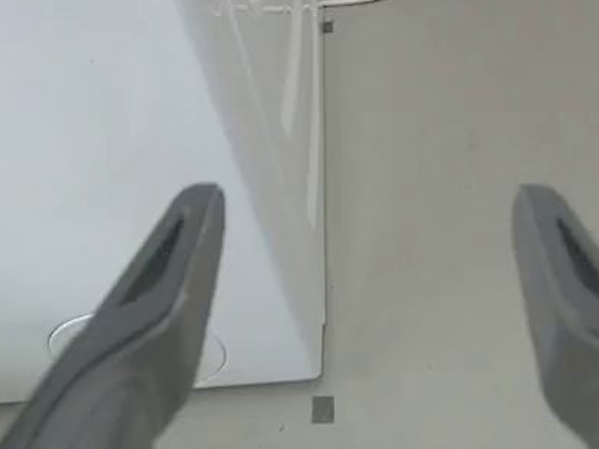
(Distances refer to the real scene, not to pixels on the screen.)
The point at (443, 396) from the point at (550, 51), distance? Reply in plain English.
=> Somewhere around 39.4 centimetres.
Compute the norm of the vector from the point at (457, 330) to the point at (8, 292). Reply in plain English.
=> About 32.2 centimetres.
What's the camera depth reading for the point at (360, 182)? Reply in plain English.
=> Close to 68.0 centimetres.
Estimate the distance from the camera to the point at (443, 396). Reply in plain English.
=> Its depth is about 53.9 centimetres.
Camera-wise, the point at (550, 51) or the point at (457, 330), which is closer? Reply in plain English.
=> Pretty sure it's the point at (457, 330).
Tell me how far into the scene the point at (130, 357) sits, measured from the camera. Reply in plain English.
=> Its depth is about 8.3 centimetres.
